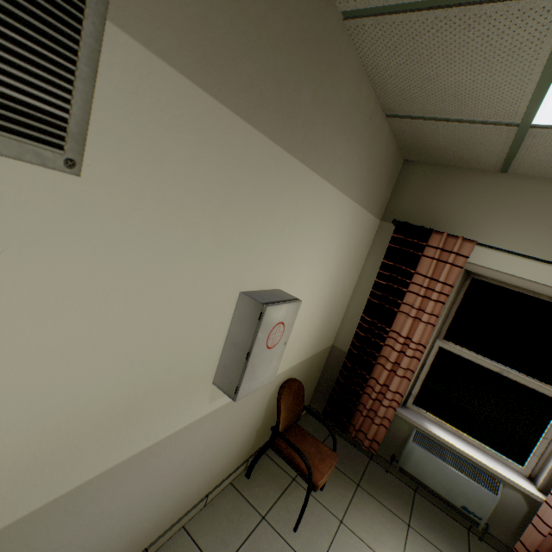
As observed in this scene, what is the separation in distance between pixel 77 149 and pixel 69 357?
2.13ft

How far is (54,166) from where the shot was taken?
69 cm

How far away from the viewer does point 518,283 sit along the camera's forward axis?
2494 mm

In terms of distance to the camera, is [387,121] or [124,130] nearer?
[124,130]

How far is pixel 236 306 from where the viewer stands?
1.52m

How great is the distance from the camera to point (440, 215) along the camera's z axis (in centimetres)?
285

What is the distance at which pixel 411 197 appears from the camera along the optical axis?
118 inches

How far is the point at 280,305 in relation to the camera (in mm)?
1535

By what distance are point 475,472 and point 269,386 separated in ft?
7.19

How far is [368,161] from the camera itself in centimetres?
228

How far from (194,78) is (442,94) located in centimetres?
158

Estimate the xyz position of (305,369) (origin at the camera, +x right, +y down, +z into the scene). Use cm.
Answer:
(32, 102, 300)

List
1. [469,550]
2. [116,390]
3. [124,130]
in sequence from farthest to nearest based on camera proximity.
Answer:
1. [469,550]
2. [116,390]
3. [124,130]

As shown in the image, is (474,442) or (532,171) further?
(474,442)

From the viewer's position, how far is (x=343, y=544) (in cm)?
221

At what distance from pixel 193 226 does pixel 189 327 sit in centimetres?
49

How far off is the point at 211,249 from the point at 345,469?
2949mm

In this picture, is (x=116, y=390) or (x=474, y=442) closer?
(x=116, y=390)

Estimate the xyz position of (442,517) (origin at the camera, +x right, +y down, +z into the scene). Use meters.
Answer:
(1.65, 2.40, 2.75)

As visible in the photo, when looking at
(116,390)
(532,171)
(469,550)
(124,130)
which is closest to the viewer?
(124,130)

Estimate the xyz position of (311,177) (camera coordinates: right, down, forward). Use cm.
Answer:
(22, -60, 168)

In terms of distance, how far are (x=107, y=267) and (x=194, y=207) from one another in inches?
15.0

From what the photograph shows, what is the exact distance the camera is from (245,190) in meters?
1.27
